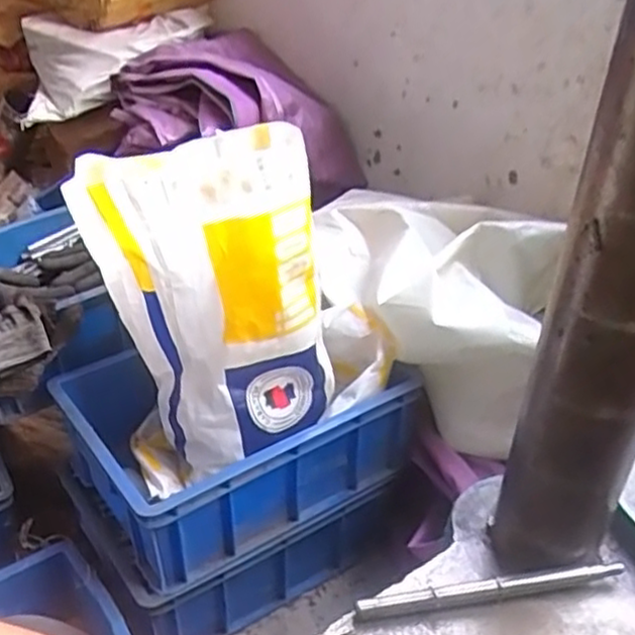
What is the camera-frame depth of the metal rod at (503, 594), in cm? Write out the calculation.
Opposite edges: (355, 610), (624, 571)
Real span across the view ≈ 16.6 cm
Span in the image = √((624 − 355)² + (610 − 571)²) = 272 px
Focal length ≈ 700 px
Depth = focal length × real span / span in the image = 700 × 16.6 / 272 = 42.7 cm
